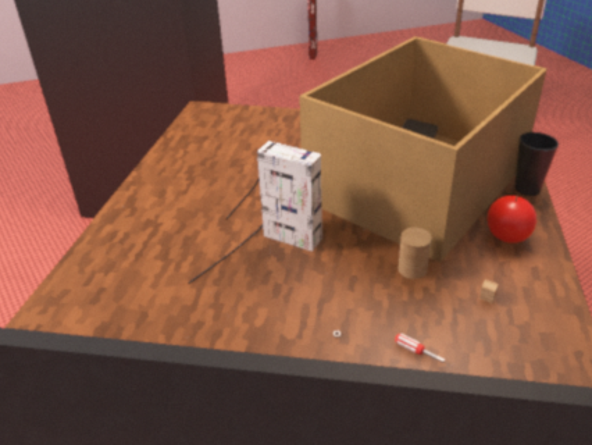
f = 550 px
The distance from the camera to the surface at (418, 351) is 29.9 inches.
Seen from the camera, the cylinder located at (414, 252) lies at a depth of 33.5 inches.
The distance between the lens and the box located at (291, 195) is 35.4 inches.
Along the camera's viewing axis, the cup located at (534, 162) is 39.2 inches out.
